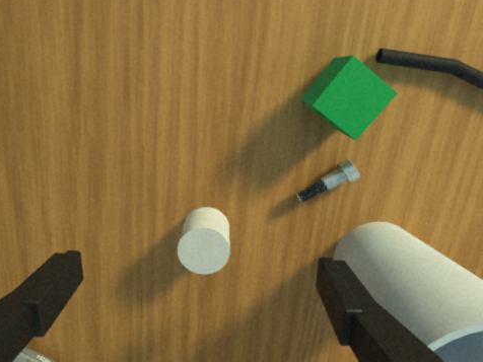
how much to nudge the hand left or right for the cup
Measure in mm. Roughly is fine. Answer: Right: 86 millimeters
Lateral shift needed to align the end effector with the bolt in mm? Roughly is fine. Answer: Right: 67 millimeters
What's the move from fingertips to the cube, per gripper axis in mm? Roughly is fine. Answer: Right: 65 millimeters; up: 71 millimeters; forward: 25 millimeters
The gripper should point straight at pixel (171, 132). How far must it move in each in-plane direction in mm? Roughly is fine. Answer: Left: 18 millimeters; up: 50 millimeters
